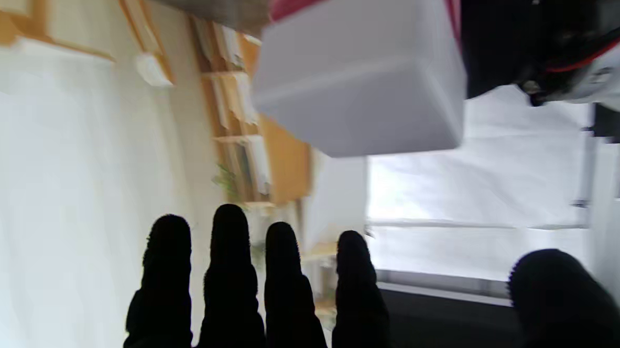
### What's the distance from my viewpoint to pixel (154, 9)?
43.6 centimetres

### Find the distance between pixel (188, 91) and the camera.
45.0 centimetres

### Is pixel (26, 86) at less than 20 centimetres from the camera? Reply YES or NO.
NO

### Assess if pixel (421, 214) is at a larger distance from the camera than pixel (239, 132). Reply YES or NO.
YES

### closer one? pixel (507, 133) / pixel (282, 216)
pixel (282, 216)

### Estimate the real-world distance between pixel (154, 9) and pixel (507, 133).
161.7 centimetres

